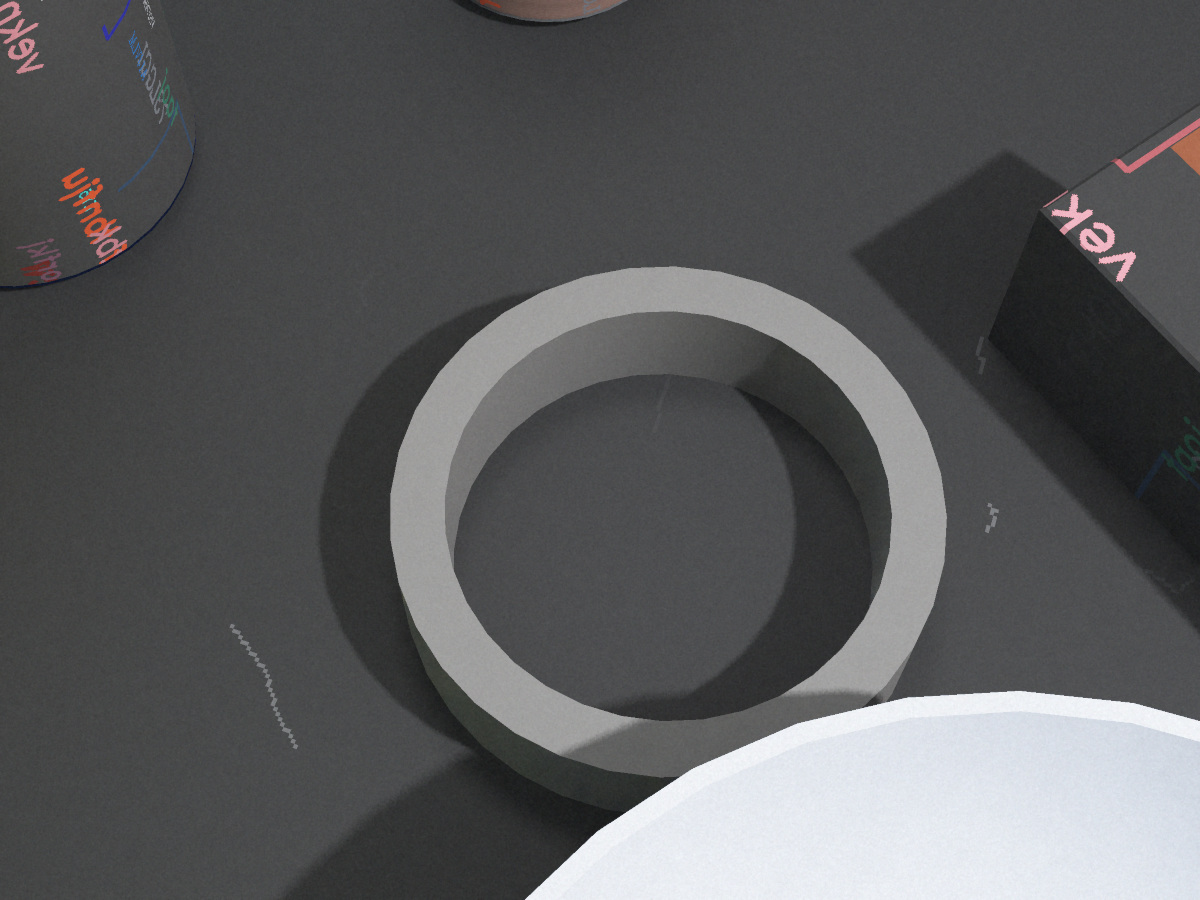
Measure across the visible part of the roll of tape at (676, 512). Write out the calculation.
Real span ≈ 9.5 cm
Opposite edges: (409, 626), (915, 412)
Apparent span = √((915 - 409)² + (626 - 412)²) = 549 px
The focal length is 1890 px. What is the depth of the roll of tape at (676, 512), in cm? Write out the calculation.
Depth = focal length × real span / apparent span = 1890 × 9.5 / 549 = 32.7 cm
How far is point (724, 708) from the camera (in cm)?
33.0
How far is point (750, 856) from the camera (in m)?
0.28
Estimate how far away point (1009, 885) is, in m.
0.29
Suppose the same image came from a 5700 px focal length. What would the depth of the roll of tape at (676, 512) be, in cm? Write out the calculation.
Depth = focal length × real span / apparent span = 5700 × 9.5 / 549 = 98.6 cm
